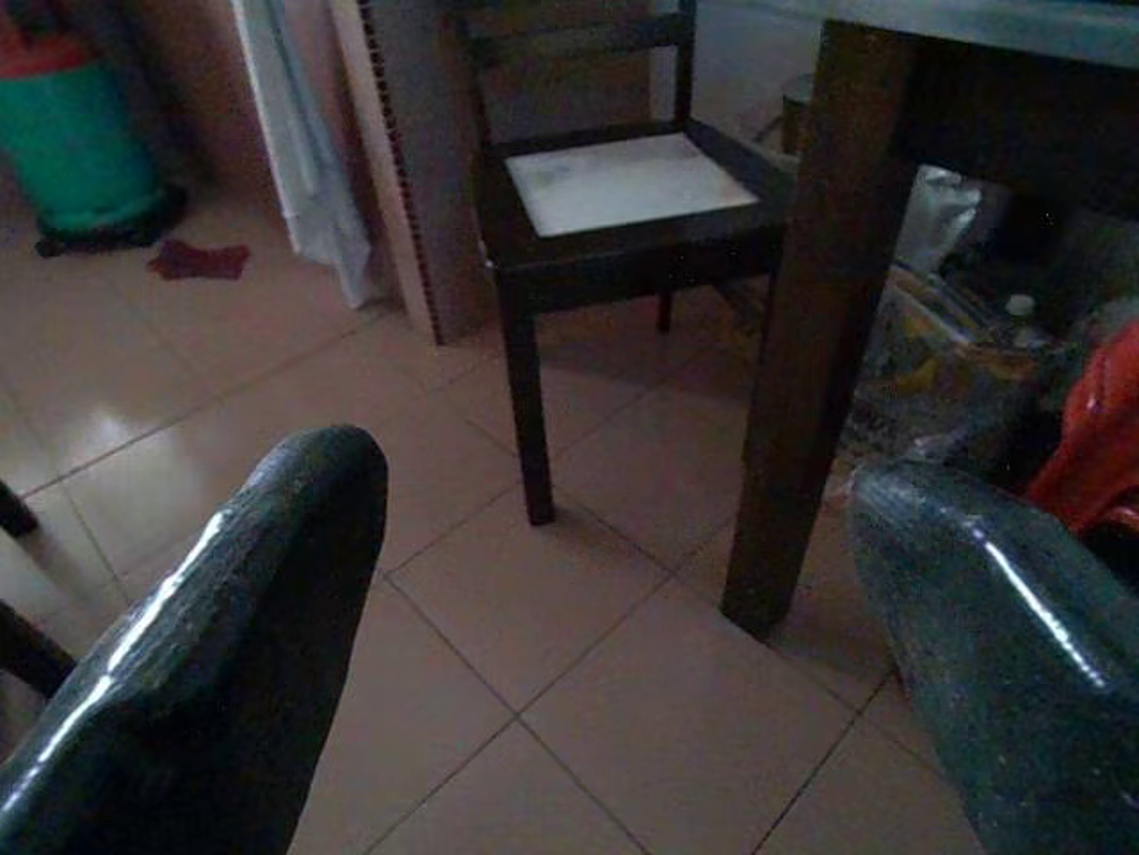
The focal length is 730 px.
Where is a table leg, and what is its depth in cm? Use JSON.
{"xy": [851, 195], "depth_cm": 48.1}
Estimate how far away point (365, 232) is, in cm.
135.2
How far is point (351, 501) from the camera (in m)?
0.087
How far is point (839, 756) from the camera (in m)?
0.797
